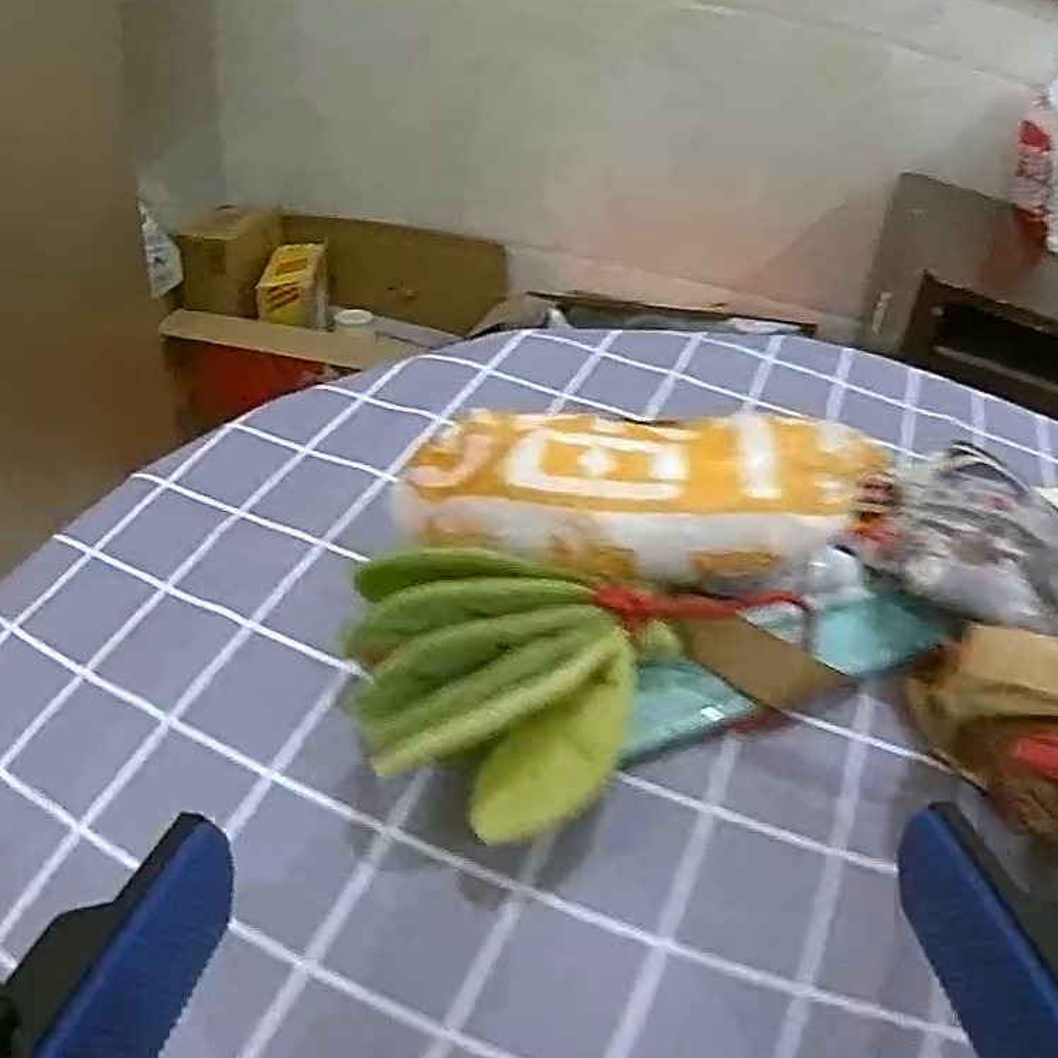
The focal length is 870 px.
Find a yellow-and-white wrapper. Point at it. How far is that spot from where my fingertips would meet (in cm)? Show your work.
Where the fingertips would meet: pixel (560, 806), depth ~ 13.1 cm
Yellow-and-white wrapper: pixel (739, 498), depth ~ 20.6 cm
Forward = object depth - fingertip depth = 20.6 - 13.1 = 7.5 cm
Right of the fingertips ~ 4.3 cm
Down from the fingertips ~ -5.4 cm
Distance = sqrt(forward**2 + right**2 + down**2) = sqrt(7.5**2 + 4.3**2 + (-5.4)**2) = 10.2 cm
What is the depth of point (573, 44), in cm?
97.5
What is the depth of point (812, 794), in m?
0.212
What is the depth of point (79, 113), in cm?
71.8
